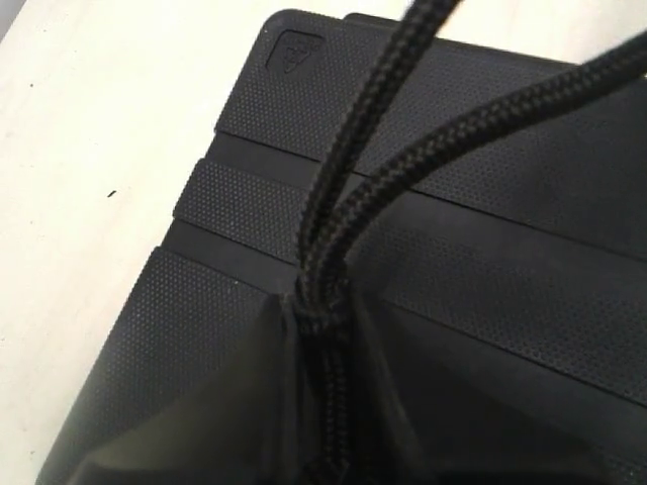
Is the point at <152, 352> or is the point at <513, 308> the farther one from the camera? Reply in plain English.

The point at <152, 352> is further away.

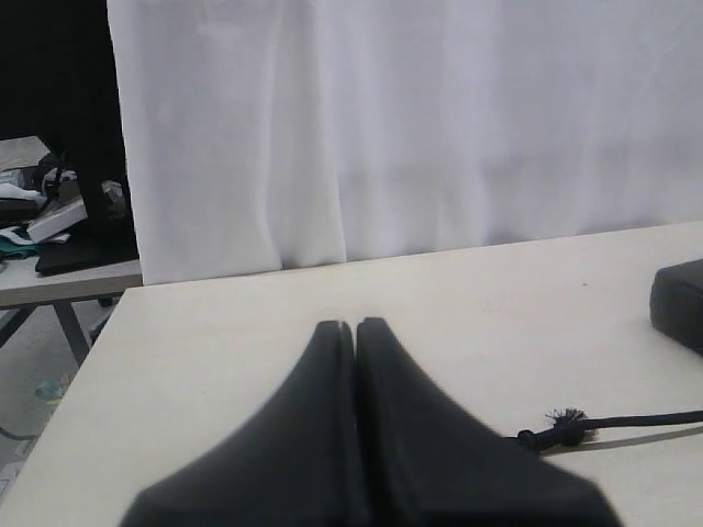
Is the point at <54, 458> or is the point at <274, 299> the farther one from the camera? Reply in plain English.

The point at <274, 299> is further away.

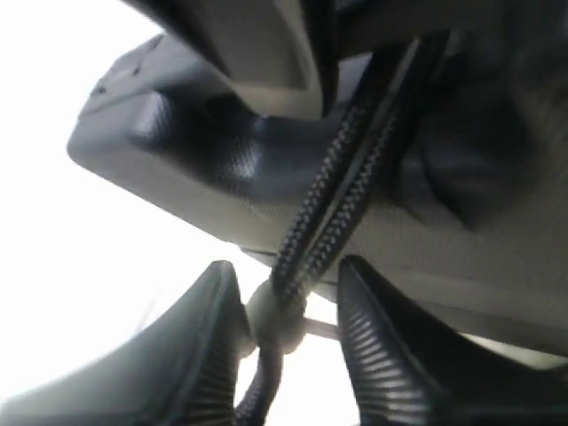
Is the point at <27, 210> or is the point at <490, 122> the farther one from the camera? Reply in plain English.

The point at <27, 210> is further away.

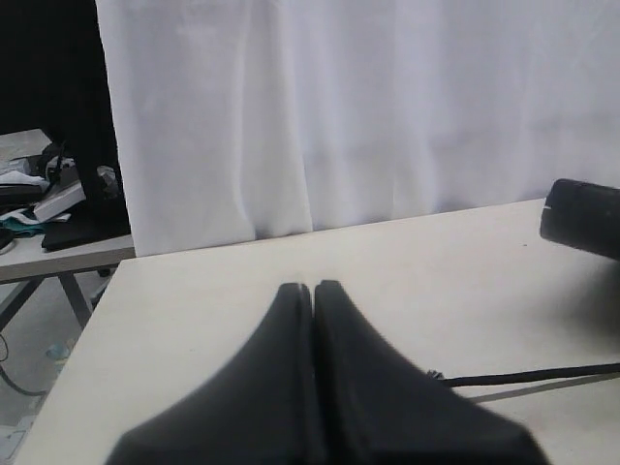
Is the point at <505, 101> or is the point at <25, 188> the farther one from the camera? Reply in plain English.

The point at <25, 188> is further away.

